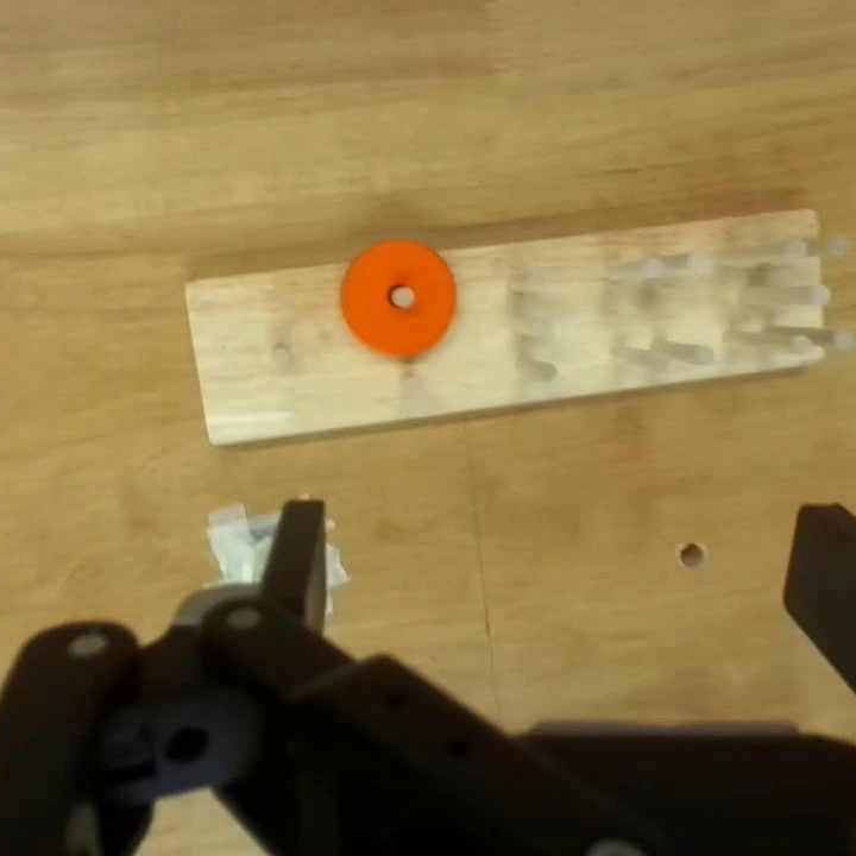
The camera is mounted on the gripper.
Ignore everything else; how wide is the orange disk at pixel (397, 281)? 1.4 inches
How far back from the lens is the orange disk at pixel (397, 281)? 10.9 inches
